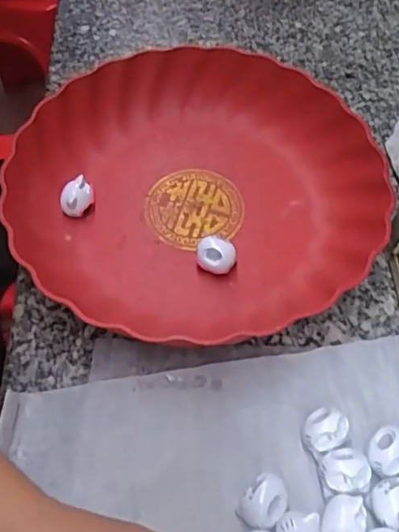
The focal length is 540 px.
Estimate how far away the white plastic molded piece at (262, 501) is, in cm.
26.7
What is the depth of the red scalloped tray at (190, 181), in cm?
38.5
